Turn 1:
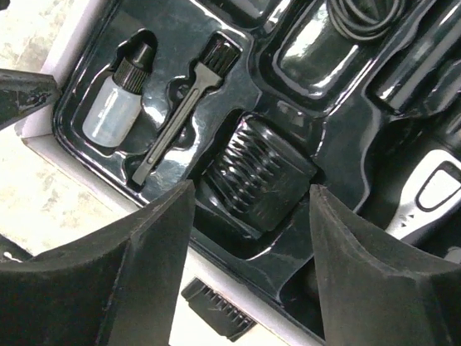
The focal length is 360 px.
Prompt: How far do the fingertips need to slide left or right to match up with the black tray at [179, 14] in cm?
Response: 3.1 cm to the left

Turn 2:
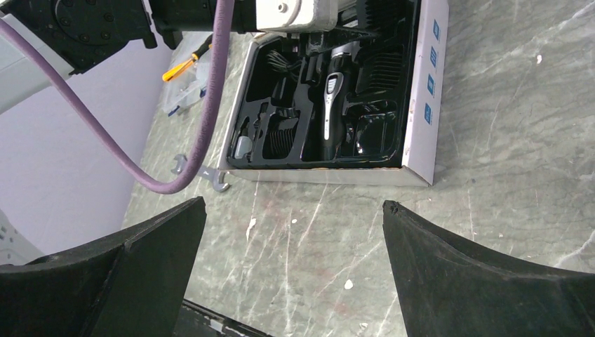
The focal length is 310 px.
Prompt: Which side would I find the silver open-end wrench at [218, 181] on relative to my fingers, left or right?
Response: left

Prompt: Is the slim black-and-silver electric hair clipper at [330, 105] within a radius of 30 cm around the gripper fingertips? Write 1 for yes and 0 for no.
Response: 1

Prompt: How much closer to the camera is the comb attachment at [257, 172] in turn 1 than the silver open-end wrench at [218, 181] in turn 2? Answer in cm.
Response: 34.8 cm

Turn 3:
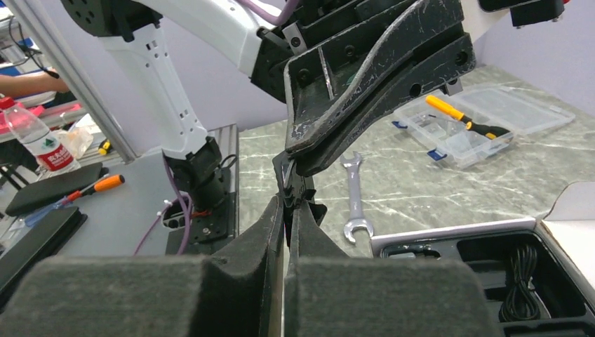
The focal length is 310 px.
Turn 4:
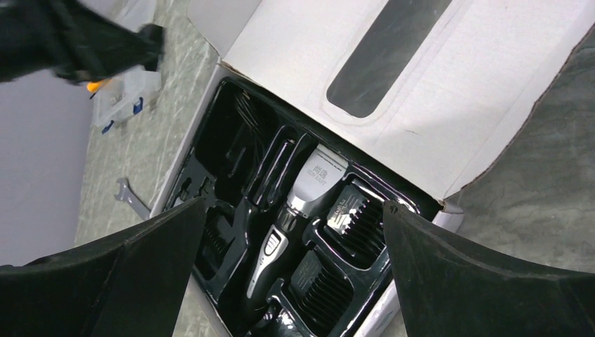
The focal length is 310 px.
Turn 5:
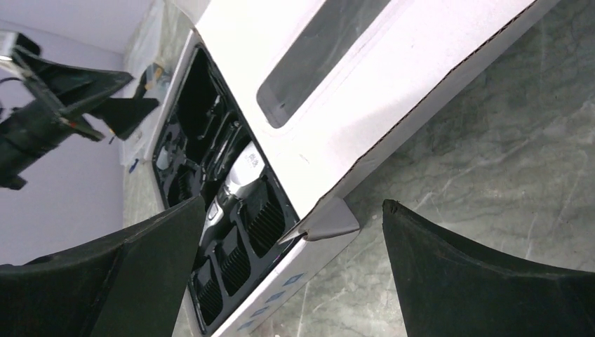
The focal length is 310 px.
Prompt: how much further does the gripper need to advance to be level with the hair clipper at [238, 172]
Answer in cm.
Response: approximately 9.3 cm

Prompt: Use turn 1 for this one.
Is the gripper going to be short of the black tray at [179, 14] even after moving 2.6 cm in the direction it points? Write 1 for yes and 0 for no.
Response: 1

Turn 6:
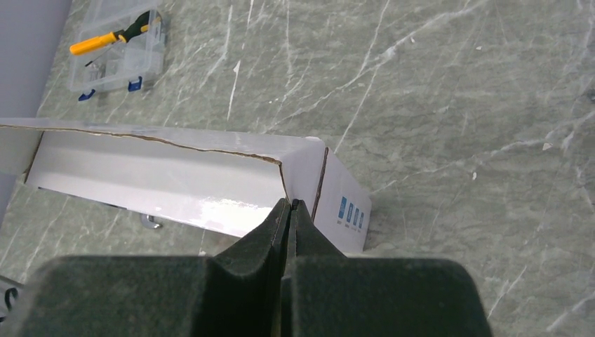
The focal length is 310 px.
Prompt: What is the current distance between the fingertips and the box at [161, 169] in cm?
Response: approximately 11.3 cm

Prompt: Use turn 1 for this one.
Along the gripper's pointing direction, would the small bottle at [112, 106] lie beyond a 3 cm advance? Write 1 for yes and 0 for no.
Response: 1

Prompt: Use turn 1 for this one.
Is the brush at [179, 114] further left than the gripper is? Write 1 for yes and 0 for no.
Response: 1

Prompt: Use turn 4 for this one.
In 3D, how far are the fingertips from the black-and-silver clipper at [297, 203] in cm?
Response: approximately 9.9 cm

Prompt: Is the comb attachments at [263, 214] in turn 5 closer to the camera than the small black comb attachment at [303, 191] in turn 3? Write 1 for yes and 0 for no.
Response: 0

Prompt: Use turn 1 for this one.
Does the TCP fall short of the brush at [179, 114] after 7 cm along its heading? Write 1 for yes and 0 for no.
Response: 0

